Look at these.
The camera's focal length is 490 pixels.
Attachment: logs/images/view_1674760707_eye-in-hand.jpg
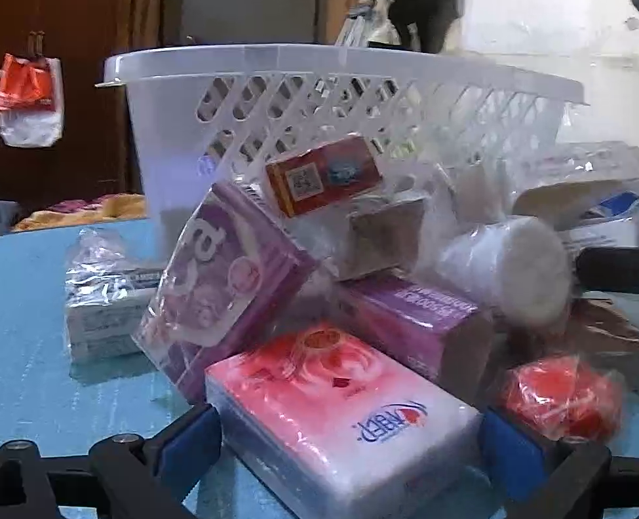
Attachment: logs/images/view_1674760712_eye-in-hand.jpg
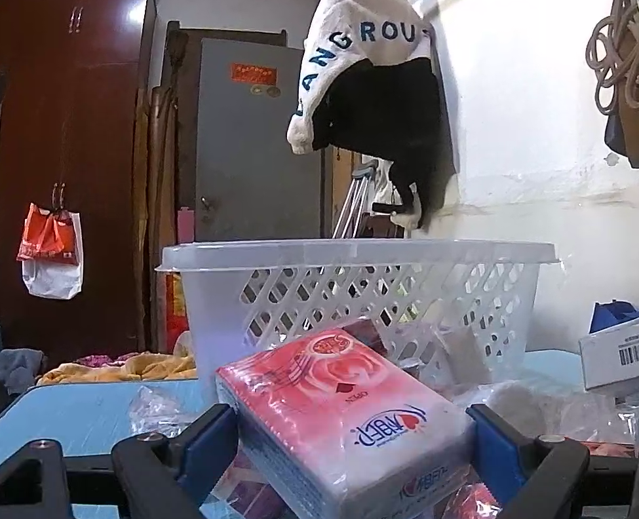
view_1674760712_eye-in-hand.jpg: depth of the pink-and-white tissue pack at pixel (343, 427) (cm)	12.2
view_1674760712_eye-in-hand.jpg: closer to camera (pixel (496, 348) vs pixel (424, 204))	pixel (496, 348)
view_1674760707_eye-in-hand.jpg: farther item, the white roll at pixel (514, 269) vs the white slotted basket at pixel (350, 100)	white slotted basket
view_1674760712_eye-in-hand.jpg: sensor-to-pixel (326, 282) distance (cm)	29.1
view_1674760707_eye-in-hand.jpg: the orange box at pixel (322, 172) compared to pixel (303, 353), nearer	pixel (303, 353)
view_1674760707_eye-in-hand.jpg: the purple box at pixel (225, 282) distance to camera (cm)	16.5
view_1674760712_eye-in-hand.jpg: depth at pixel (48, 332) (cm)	223.9
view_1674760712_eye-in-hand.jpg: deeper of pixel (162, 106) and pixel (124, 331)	pixel (162, 106)
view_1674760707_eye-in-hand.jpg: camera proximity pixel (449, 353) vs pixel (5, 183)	pixel (449, 353)
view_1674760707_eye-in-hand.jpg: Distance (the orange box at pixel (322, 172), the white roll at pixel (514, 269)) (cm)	7.8
